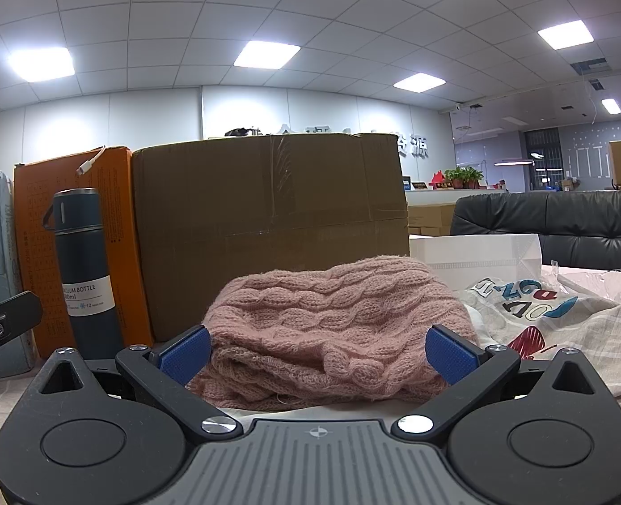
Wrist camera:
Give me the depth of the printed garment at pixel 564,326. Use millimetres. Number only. 271
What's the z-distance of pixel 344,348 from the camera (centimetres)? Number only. 21.5
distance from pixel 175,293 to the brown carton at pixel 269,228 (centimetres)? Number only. 17.1
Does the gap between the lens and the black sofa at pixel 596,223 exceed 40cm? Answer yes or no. Yes.
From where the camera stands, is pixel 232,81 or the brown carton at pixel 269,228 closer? brown carton at pixel 269,228
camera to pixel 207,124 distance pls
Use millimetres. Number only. 3739
